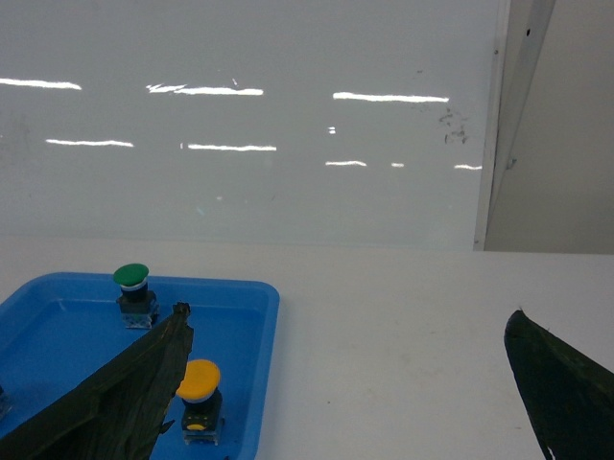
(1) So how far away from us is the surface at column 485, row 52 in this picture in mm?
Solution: 616
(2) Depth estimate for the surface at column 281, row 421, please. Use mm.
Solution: 373
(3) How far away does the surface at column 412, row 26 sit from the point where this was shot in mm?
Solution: 602
